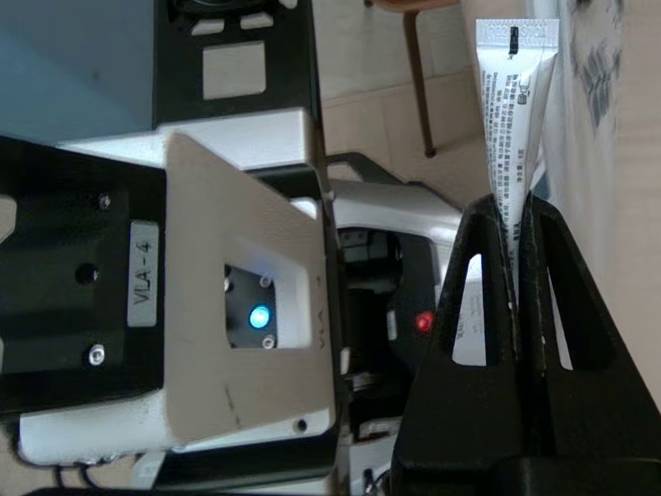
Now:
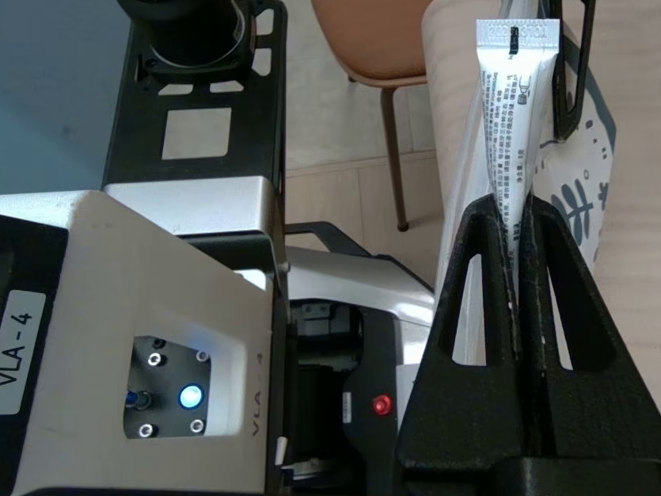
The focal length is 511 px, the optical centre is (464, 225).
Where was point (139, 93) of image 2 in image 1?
[173, 34]
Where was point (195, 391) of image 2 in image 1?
[263, 312]
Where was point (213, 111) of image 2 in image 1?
[247, 47]
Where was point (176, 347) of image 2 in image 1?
[243, 273]
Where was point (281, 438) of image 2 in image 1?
[345, 350]
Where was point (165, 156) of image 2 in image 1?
[207, 95]
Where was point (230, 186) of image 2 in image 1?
[273, 121]
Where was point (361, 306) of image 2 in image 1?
[397, 232]
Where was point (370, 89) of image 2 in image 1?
[390, 14]
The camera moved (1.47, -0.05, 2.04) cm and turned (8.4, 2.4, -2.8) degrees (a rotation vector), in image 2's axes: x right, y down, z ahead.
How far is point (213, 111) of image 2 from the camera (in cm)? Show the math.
In image 1: (247, 47)
Lens distortion: small
Corrected for the turn = (247, 47) rotated by (-8.4, -2.4, 2.8) degrees = (238, 115)
Disparity in x = 238 − 213 = 25 px
Pixels from centre = 238 − 464 = -226 px
Depth = (focal length × move right − pixels from centre × move ahead) ÷ disparity = (511 × 1.47 − (-226) × 2.04) ÷ 25 = (751.17 − (-461.04)) ÷ 25 = 1212.21 ÷ 25 = 48.5 cm
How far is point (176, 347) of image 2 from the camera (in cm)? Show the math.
In image 1: (243, 273)
Lens distortion: small
Corrected for the turn = (243, 273) rotated by (-8.4, -2.4, 2.8) degrees = (207, 340)
Disparity in x = 207 − 176 = 31 px
Pixels from centre = 207 − 464 = -257 px
Depth = (focal length × move right − pixels from centre × move ahead) ÷ disparity = (511 × 1.47 − (-257) × 2.04) ÷ 31 = (751.17 − (-524.28)) ÷ 31 = 1275.45 ÷ 31 = 41.1 cm
